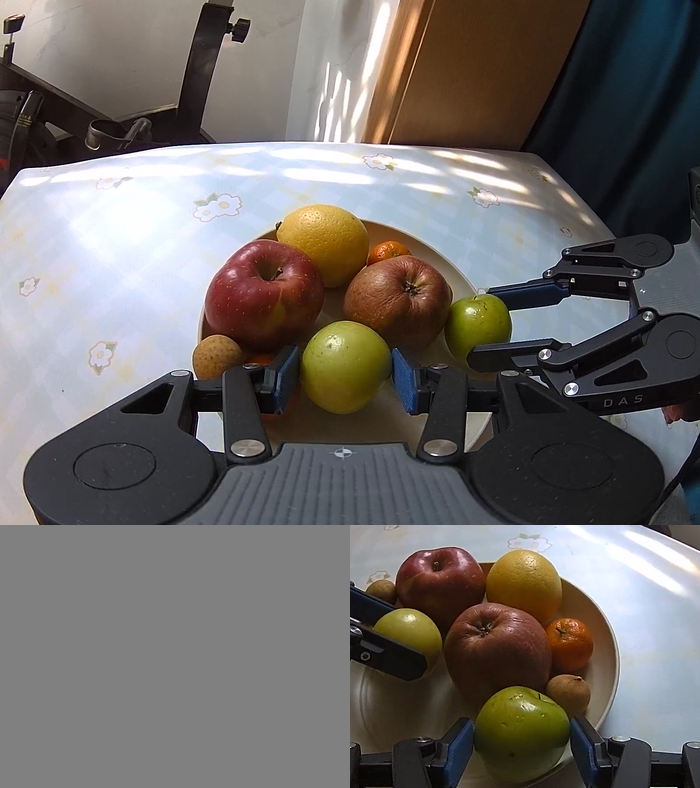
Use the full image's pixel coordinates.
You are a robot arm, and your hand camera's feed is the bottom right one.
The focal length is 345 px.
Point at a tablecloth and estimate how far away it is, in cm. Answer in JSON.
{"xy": [699, 643], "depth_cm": 24.6}
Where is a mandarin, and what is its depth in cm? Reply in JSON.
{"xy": [569, 643], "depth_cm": 21.7}
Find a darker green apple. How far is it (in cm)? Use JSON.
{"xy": [521, 733], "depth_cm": 13.5}
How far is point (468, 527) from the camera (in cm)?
38.7
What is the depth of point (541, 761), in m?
0.14
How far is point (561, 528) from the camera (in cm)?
37.1
